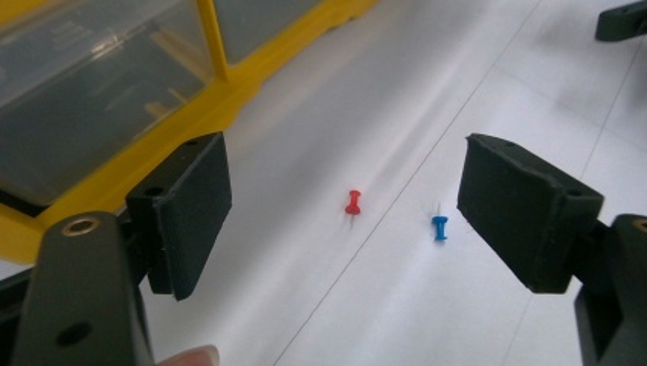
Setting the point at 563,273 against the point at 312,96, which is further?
the point at 312,96

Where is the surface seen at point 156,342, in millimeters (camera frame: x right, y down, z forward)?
(-80, 76, 157)

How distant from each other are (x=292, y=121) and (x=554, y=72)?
224 mm

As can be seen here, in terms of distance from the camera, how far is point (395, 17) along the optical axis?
0.921 ft

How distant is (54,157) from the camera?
0.14 m

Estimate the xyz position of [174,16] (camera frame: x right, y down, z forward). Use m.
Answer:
(-0.067, -0.075, 0.148)

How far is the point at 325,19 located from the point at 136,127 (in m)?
0.15

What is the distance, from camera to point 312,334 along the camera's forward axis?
166 millimetres

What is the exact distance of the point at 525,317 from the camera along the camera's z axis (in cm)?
18.0

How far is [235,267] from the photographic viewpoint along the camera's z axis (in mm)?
177

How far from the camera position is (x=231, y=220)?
188mm

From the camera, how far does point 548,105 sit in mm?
254

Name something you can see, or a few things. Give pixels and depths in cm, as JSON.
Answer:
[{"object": "red pushpin", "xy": [353, 206], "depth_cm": 19.5}, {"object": "blue pushpin", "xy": [440, 227], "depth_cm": 19.4}]

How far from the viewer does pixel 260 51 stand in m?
0.21

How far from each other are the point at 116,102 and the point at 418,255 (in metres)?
0.17

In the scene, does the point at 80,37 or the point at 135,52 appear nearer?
the point at 80,37

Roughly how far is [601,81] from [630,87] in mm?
24

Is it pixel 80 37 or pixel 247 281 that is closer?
pixel 80 37
